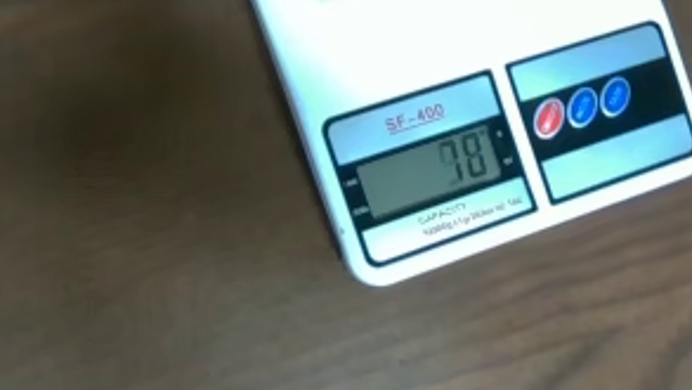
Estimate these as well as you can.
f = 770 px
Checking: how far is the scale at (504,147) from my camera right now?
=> 28.3 cm
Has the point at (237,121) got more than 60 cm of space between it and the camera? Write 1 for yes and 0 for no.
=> 0
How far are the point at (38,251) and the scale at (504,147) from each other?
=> 17.1 cm
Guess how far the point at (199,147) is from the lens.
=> 28.7 cm
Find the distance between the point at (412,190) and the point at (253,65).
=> 7.8 cm
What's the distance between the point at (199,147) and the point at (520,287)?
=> 13.2 cm
